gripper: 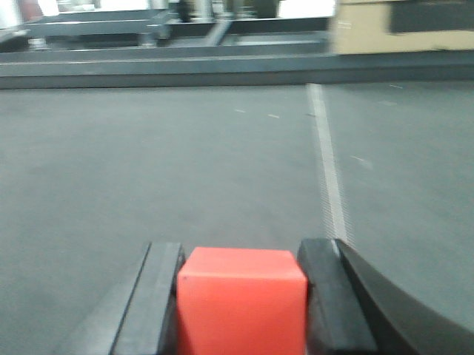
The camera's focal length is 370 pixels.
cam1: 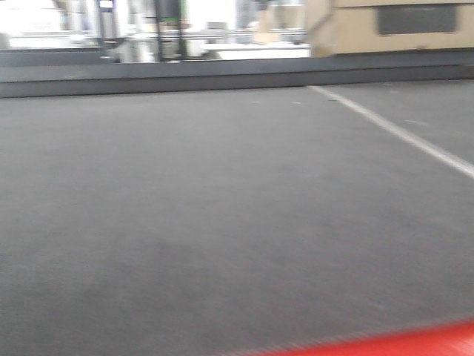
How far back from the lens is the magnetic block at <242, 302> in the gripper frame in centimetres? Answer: Approx. 9.2 cm
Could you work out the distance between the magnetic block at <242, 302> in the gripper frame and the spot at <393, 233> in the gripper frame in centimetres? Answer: Approx. 49.6 cm
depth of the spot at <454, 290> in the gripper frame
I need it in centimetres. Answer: Approx. 44.3 cm
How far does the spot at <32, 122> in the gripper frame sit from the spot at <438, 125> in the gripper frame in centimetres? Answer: Approx. 96.6 cm
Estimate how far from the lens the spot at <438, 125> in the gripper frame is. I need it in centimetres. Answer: Approx. 78.5 cm
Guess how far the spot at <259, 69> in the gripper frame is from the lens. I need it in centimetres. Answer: Approx. 103.5 cm
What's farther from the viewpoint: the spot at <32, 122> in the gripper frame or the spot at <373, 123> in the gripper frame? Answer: The spot at <32, 122> in the gripper frame
